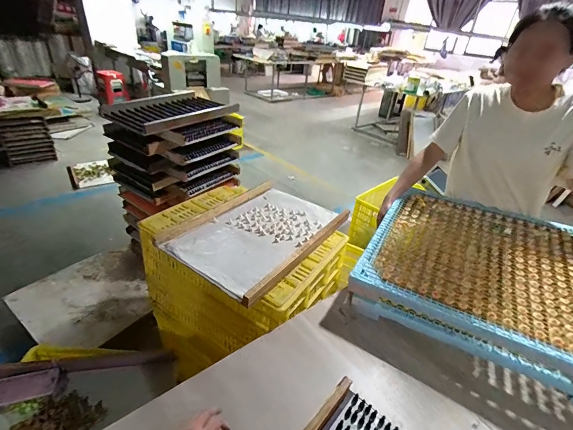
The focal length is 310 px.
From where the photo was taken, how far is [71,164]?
2292 mm

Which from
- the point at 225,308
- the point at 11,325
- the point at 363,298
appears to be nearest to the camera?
the point at 363,298

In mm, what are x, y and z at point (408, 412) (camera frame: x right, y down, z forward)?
(263, 427, 661)

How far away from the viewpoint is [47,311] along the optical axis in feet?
4.429

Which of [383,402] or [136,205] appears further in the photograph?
[136,205]

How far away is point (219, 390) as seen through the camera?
26.33 inches

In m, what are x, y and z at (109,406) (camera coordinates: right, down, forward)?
(-0.518, 0.562, 0.895)

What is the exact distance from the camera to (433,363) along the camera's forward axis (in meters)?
0.783

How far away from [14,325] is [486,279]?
178.5cm

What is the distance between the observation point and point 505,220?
104.7cm

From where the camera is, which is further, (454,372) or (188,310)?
(188,310)

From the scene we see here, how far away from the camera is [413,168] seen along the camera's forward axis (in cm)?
111.5

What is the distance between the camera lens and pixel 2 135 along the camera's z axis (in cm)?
203.6

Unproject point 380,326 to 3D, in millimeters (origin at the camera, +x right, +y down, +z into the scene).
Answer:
(262, 310, 851)

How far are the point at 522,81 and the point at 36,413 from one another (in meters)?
1.696

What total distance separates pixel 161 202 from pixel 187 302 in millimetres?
533

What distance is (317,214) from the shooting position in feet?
3.805

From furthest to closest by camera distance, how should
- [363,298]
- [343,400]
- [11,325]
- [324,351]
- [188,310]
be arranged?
1. [11,325]
2. [188,310]
3. [363,298]
4. [324,351]
5. [343,400]

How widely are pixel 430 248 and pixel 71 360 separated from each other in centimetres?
117.7

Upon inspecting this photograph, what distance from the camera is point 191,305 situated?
1.089 meters

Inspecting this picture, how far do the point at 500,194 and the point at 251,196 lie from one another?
912 millimetres

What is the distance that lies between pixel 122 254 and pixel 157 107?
0.816m

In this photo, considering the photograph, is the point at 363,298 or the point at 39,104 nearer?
the point at 363,298
